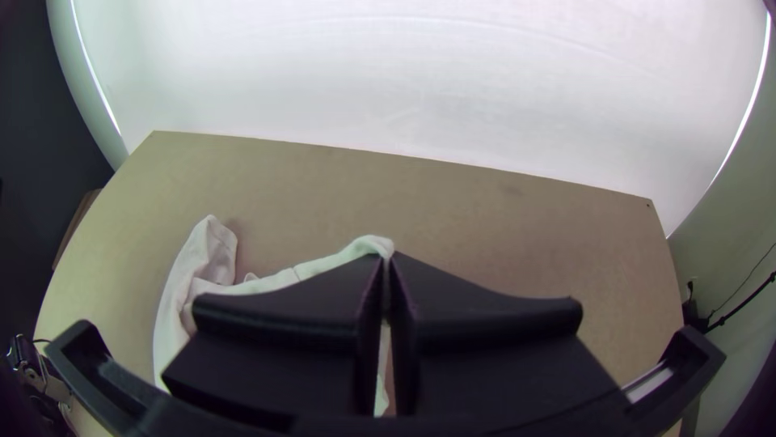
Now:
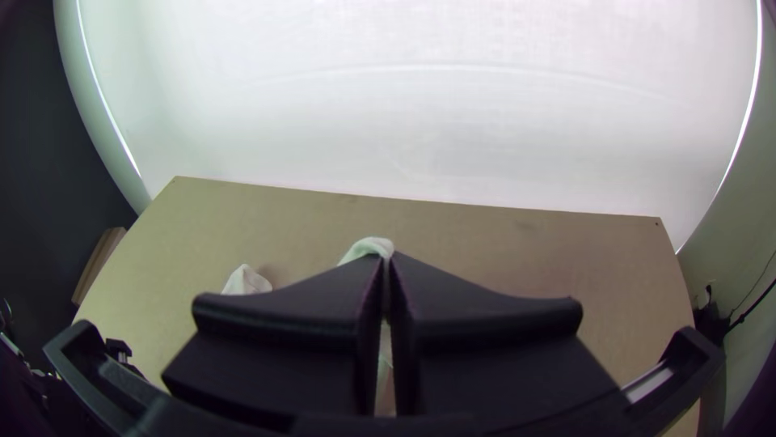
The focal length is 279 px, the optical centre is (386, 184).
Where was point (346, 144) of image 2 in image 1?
[328, 95]
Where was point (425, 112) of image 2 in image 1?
[413, 65]
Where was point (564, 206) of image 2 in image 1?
[552, 179]
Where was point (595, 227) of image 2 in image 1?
[583, 204]
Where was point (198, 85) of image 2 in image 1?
[181, 34]
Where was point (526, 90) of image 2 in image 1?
[522, 51]
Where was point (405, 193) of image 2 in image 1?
[386, 150]
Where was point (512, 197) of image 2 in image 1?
[499, 163]
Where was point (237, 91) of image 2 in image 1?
[220, 38]
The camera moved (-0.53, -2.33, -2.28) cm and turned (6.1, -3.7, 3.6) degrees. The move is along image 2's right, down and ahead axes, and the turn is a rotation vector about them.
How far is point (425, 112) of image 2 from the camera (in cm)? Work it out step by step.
In image 1: (413, 65)
Lens distortion: too large to triangulate
Depth ≈ 39.8 cm
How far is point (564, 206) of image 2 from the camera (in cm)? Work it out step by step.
In image 1: (552, 179)
Lens distortion: too large to triangulate
Depth ≈ 42.9 cm
